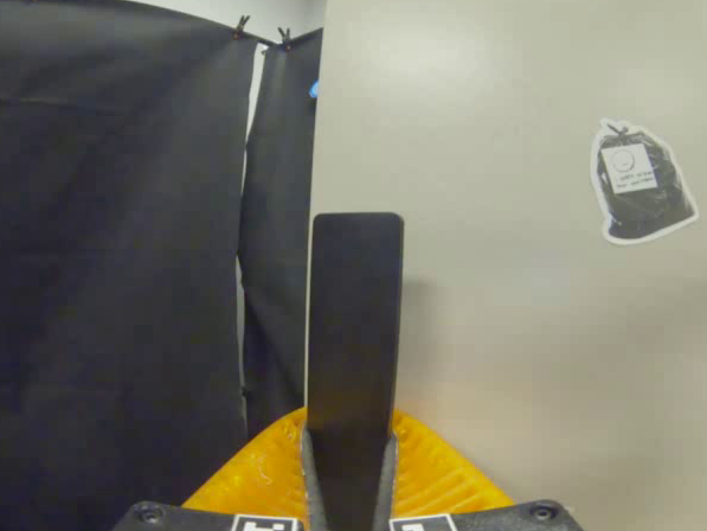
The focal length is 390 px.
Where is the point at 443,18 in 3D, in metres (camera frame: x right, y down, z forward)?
(0.045, -0.137, 0.146)

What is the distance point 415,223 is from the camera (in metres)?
0.152

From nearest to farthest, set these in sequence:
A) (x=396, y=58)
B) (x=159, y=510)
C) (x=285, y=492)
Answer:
(x=159, y=510), (x=285, y=492), (x=396, y=58)

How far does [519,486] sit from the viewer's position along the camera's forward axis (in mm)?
117

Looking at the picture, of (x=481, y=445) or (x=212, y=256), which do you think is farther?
(x=212, y=256)

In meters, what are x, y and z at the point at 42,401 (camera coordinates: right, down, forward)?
(-0.475, 0.235, 0.398)

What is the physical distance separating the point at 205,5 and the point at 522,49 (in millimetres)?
1611

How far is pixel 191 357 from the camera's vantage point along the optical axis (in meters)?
0.544

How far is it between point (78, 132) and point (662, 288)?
68.7 centimetres

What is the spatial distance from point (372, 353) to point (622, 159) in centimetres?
12.2

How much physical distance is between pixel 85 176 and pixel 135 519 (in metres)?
0.608

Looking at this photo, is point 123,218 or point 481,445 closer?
point 481,445

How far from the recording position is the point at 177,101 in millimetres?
543

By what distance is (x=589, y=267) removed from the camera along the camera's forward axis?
11.7 cm

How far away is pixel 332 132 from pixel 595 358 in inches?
6.34

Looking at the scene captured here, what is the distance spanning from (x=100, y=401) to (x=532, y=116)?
65.0 centimetres

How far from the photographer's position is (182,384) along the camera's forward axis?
1.746ft

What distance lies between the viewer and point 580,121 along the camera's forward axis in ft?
0.386

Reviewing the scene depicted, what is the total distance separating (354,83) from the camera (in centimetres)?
17.1

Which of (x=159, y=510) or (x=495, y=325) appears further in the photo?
(x=495, y=325)

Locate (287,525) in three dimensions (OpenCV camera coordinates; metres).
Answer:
(-0.014, 0.062, 0.061)

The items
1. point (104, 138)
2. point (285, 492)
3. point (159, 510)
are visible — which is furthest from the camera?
point (104, 138)

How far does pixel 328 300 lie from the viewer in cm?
13.0
